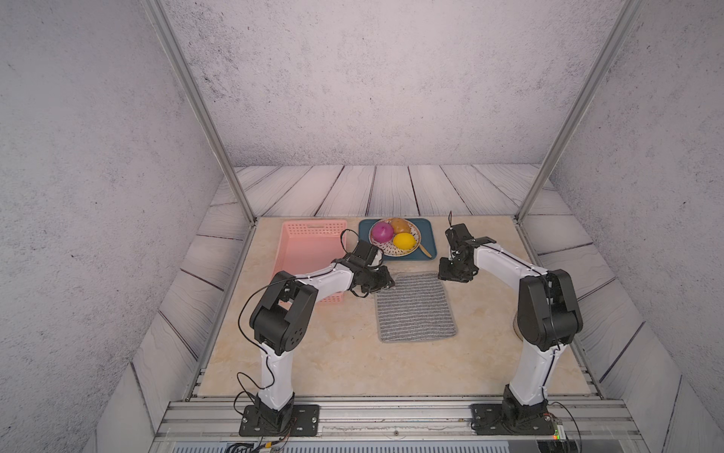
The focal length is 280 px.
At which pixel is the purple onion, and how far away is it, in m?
(382, 232), 1.095 m
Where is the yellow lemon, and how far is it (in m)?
(402, 241), 1.100 m
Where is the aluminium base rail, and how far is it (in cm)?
(579, 419), 75.5 cm
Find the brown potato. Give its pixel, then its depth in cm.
(400, 225), 113.8 cm
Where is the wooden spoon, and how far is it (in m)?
(422, 248), 1.125 m
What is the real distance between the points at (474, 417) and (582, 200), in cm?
74.2
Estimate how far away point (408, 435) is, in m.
0.73
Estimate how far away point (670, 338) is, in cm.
65.0
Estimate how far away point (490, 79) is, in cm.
85.3
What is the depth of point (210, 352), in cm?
87.4
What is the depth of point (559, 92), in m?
0.88
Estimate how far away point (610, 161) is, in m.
0.81
